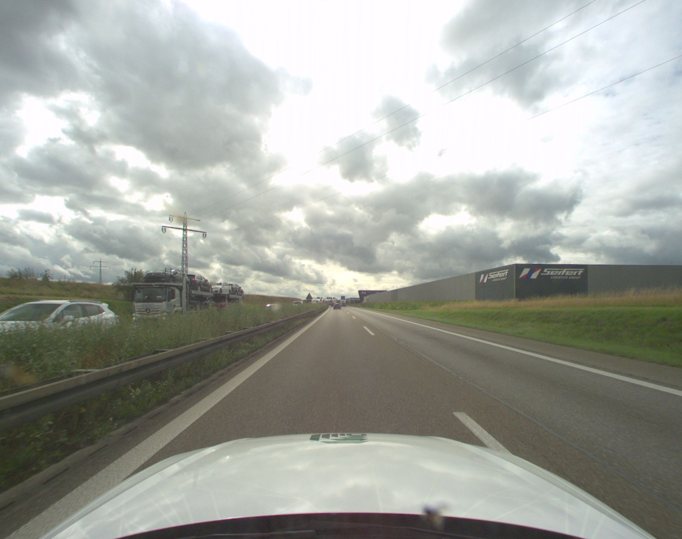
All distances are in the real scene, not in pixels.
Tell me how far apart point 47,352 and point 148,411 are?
165 cm

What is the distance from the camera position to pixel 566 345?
12.2m

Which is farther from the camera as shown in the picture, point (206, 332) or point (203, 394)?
point (206, 332)

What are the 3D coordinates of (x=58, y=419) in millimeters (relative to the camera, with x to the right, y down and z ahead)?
(-3197, 1671, 3735)

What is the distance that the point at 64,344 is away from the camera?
454cm

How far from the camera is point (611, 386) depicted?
19.7ft

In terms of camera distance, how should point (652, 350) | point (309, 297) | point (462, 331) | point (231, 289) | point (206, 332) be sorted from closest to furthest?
1. point (206, 332)
2. point (652, 350)
3. point (462, 331)
4. point (231, 289)
5. point (309, 297)

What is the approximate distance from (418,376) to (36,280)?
130 ft

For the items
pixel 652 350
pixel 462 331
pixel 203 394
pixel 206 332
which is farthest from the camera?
pixel 462 331

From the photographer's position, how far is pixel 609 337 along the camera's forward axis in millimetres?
13023

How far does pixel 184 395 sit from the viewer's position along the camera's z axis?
579 centimetres

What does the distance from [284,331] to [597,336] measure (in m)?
13.5

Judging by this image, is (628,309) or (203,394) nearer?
(203,394)

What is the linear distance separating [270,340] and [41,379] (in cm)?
1023

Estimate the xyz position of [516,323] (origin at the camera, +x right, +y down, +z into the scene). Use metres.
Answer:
(10.30, 3.19, 20.50)

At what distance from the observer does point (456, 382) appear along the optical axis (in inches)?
253

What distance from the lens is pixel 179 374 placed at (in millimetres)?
6459

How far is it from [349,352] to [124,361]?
6.61 m

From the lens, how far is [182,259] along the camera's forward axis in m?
57.7

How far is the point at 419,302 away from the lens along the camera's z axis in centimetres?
6670

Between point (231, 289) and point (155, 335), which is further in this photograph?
point (231, 289)

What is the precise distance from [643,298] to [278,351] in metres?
17.8

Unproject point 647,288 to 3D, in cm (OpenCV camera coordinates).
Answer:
(1602, 103, 1858)
